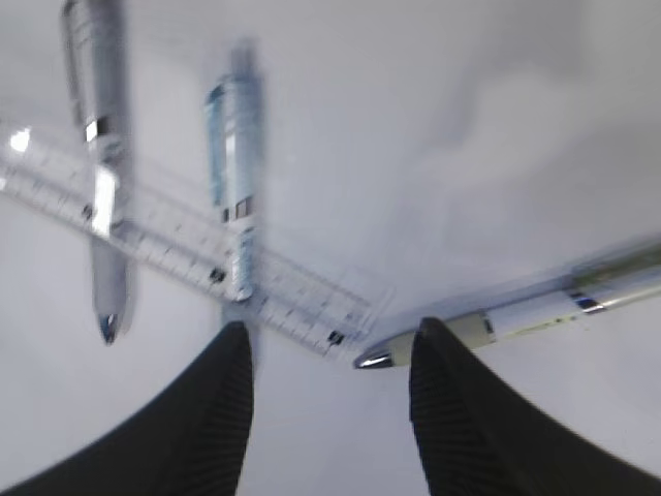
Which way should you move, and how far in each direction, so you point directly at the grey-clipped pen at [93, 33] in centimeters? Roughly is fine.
7 left / 6 up
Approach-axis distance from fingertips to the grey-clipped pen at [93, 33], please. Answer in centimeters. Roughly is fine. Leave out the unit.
8
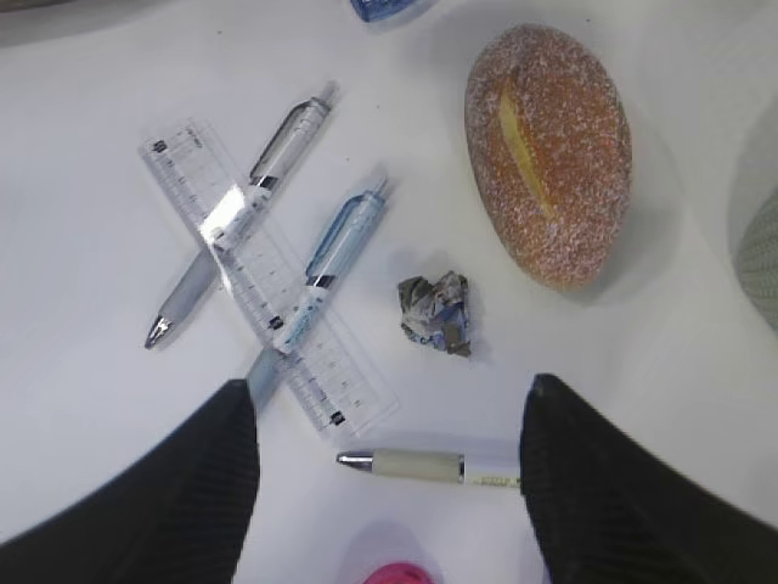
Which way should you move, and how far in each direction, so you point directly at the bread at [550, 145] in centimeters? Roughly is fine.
7 right / 2 up
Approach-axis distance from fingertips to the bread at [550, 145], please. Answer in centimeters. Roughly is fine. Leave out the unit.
13
